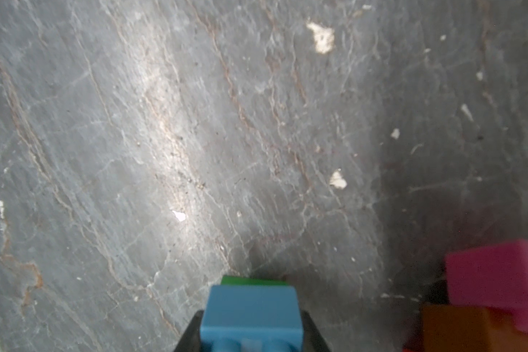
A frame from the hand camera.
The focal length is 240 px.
[request] In the image from the wrist camera, what shift lines the gripper up on the blue brick seen at 252,314? (Unit: cm)
[reply] 0.2 centimetres left and 1.7 centimetres up in the gripper's frame.
